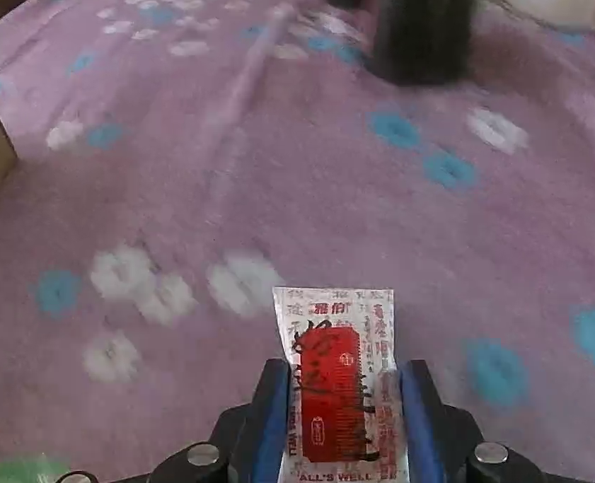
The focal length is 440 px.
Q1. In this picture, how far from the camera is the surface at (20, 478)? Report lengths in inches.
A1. ~4.4 inches

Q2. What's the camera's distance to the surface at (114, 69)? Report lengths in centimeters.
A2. ~25.2 centimeters

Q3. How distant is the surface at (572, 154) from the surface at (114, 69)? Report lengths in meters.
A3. ~0.270 meters

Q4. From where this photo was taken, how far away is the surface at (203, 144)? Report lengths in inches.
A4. ~7.6 inches

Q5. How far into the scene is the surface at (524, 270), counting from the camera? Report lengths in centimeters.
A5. ~14.1 centimeters

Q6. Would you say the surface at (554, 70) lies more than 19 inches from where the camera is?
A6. no

